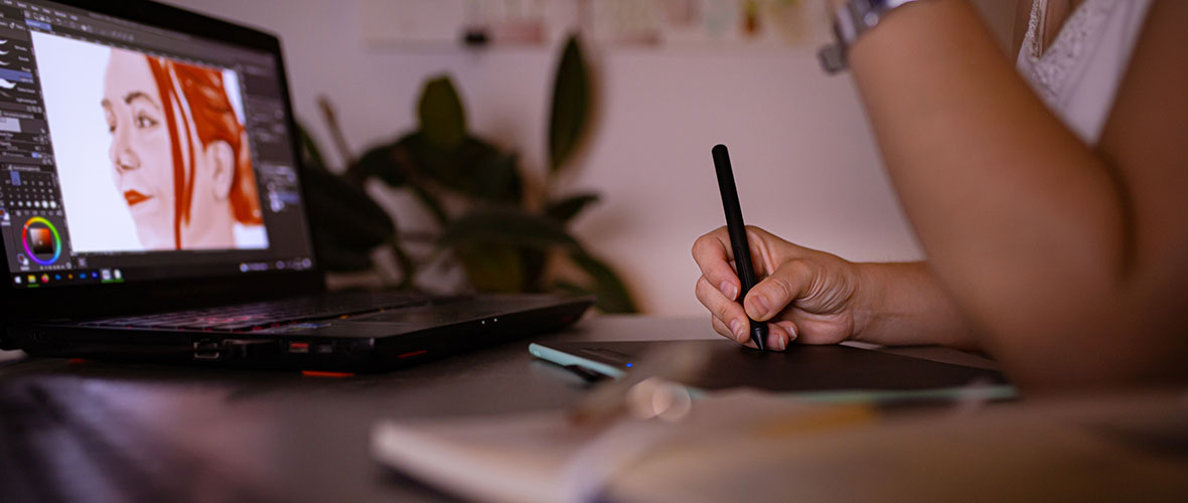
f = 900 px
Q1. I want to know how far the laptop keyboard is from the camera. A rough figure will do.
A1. 701 millimeters.

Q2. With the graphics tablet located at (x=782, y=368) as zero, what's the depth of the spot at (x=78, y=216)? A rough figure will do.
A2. 179 millimeters.

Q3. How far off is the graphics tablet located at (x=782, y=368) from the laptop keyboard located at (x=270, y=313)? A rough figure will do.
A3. 397 millimeters.

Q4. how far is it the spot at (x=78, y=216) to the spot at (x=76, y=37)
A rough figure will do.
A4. 156 millimeters.

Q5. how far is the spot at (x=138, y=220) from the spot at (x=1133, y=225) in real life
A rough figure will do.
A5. 740 millimeters.

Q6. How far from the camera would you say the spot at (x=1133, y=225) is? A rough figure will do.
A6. 460 millimeters.

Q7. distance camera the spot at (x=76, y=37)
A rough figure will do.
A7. 754 millimeters.

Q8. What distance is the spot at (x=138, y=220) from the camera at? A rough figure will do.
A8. 780 millimeters.

